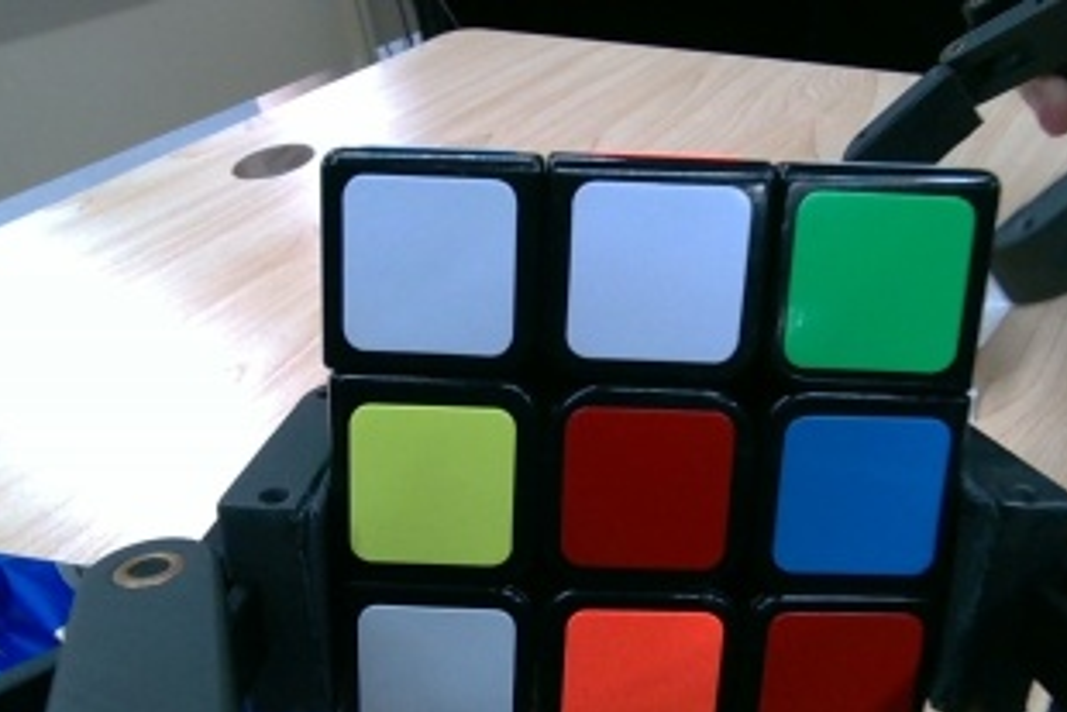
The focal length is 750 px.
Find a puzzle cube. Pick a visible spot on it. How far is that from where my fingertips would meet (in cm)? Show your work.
Where the fingertips would meet: pixel (596, 426), depth ≈ 11.2 cm
Puzzle cube: pixel (655, 455), depth ≈ 7.1 cm
Forward = object depth − fingertip depth = 7.1 − 11.2 = -4.1 cm
Right of the fingertips ≈ 0.2 cm
Down from the fingertips ≈ 0.2 cm
Straight-line distance = √(forward² + right² + down²) = √((-4.1)² + 0.2² + 0.2²) = 4.1 cm
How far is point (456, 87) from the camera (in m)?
0.498
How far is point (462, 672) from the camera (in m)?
0.075
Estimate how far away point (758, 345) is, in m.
0.069
